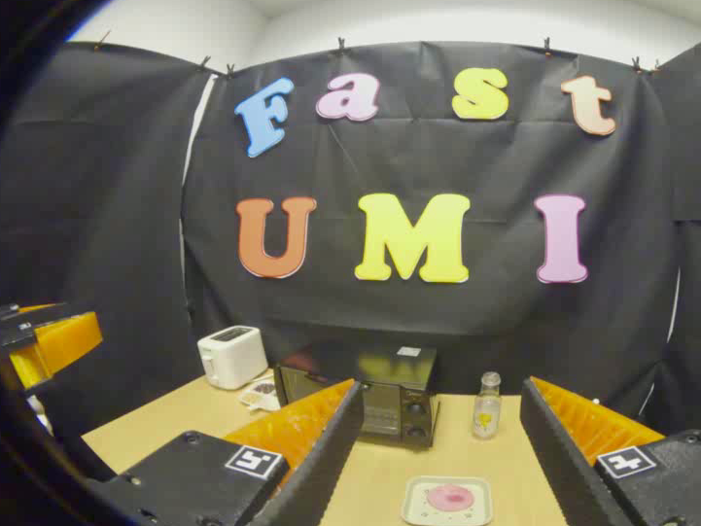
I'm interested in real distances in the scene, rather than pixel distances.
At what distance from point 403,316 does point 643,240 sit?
2.849ft

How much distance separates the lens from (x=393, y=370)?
630 mm

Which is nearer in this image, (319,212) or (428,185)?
(428,185)

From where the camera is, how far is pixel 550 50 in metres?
0.770

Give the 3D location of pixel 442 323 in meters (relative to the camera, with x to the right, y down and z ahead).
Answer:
(0.284, 0.217, 0.933)

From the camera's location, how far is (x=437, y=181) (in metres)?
0.942

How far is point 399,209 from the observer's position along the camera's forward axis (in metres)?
0.980

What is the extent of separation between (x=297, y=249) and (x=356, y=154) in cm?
42.1

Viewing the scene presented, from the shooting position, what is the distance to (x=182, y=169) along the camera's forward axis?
1097mm

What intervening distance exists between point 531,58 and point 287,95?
38.95 inches

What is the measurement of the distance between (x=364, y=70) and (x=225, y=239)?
90.5 centimetres

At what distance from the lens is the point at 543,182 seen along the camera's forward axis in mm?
821

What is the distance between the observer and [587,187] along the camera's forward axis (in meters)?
0.750

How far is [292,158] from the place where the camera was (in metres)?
1.098

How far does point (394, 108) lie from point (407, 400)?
102.0 centimetres

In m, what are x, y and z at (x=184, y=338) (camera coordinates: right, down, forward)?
(-0.643, 0.302, 1.010)

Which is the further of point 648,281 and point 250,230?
point 250,230

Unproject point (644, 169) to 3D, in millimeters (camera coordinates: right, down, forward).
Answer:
(960, -385, 657)

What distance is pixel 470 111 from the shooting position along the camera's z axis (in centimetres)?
90.1

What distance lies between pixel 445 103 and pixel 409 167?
30.5cm

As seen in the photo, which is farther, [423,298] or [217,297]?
[217,297]
